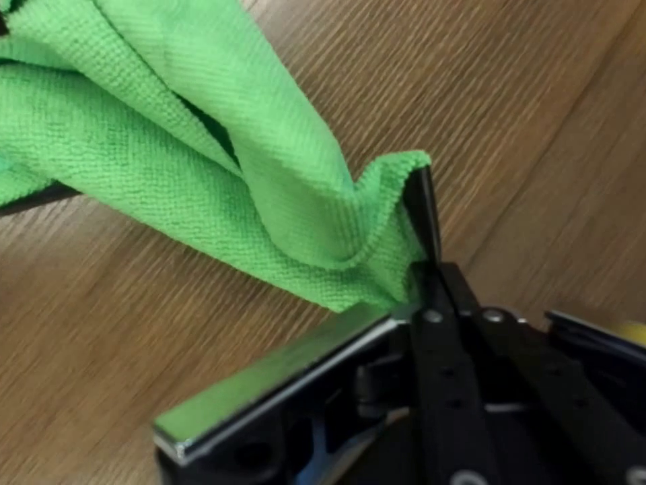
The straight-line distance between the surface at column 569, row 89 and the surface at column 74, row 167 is twenty-one centimetres.
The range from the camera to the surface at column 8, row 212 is twenty centimetres.
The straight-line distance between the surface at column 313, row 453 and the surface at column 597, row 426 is five centimetres.
